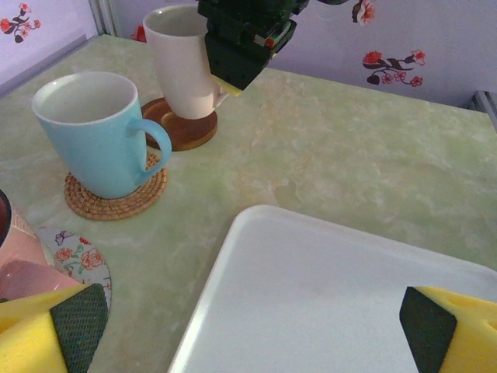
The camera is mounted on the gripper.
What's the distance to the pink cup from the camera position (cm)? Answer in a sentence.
Measured from the camera, the pink cup is 15.6 centimeters away.

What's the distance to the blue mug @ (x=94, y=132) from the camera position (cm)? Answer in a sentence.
Measured from the camera, the blue mug @ (x=94, y=132) is 23.9 centimeters away.

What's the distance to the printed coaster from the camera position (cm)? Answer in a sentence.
Measured from the camera, the printed coaster is 27.1 centimeters away.

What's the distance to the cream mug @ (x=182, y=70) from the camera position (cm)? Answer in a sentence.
Measured from the camera, the cream mug @ (x=182, y=70) is 30.0 centimeters away.

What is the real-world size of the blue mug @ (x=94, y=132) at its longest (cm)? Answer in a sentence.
The estimate for the length of the blue mug @ (x=94, y=132) is 11.9 centimeters.

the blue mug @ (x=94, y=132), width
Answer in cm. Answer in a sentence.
A gripper closing on the blue mug @ (x=94, y=132) needs an opening of about 8.3 centimeters.

